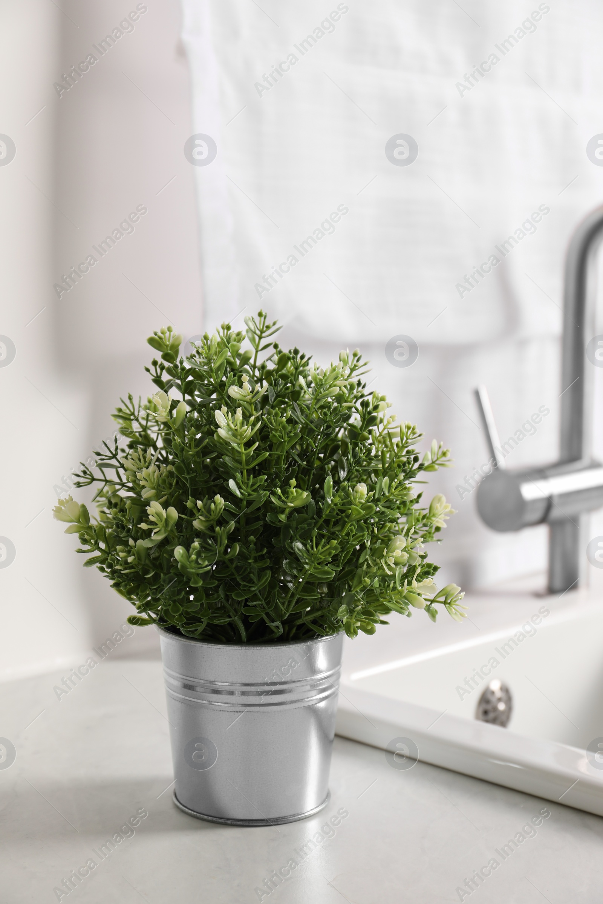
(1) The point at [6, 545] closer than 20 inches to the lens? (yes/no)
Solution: No.
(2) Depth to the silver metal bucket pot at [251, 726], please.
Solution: 27.0 inches.
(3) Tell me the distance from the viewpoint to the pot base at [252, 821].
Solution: 27.6 inches.
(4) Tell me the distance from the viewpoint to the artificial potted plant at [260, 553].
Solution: 26.2 inches.
